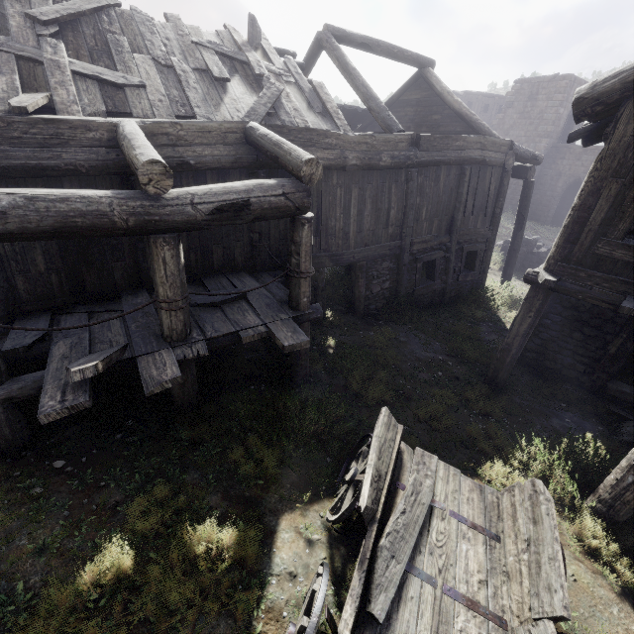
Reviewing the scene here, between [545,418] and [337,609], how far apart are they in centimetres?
641

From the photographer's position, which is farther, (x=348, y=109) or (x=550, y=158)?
(x=550, y=158)

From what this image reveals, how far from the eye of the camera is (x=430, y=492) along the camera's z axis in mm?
3818

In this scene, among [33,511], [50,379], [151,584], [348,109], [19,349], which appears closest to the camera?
[151,584]

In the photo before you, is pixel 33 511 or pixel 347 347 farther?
pixel 347 347

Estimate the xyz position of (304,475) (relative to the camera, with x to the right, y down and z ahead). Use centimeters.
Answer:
(-19, 238, 474)

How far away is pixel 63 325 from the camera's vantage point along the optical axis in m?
5.38

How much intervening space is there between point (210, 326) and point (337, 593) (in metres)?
4.08

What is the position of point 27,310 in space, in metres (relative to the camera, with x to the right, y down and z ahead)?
(-5.16, -0.11, 5.65)

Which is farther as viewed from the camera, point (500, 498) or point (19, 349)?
point (19, 349)

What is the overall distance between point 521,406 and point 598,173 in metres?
5.06

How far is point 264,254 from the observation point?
7594 millimetres

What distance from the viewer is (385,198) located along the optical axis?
9.02 metres

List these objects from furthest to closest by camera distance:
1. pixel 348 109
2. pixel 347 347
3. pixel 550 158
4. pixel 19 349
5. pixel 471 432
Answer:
pixel 550 158, pixel 348 109, pixel 347 347, pixel 471 432, pixel 19 349

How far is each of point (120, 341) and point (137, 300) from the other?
133 cm

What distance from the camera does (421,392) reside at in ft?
24.1

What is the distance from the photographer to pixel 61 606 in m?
2.91

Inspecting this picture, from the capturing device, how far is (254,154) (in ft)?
21.5

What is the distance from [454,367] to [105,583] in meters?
8.09

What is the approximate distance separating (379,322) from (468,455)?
4.94 metres

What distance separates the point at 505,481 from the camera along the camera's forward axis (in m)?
5.16

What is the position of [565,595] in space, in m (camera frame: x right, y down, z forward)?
(2.12, 2.38, 2.71)

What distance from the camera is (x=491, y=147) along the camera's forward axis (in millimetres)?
10461
